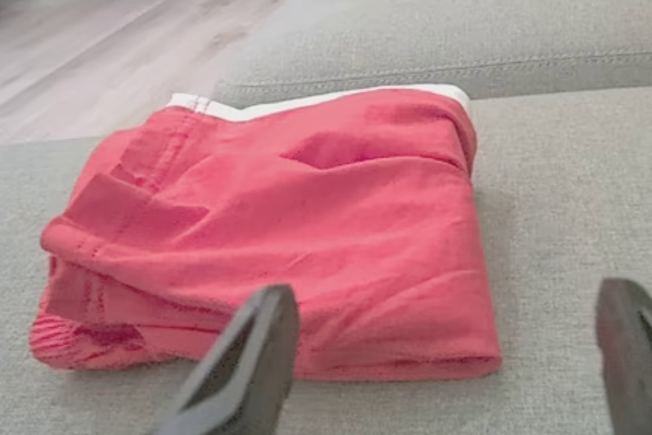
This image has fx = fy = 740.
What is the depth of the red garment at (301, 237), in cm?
24.0
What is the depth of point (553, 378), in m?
0.236
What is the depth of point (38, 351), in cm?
25.4
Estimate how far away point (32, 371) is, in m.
0.272
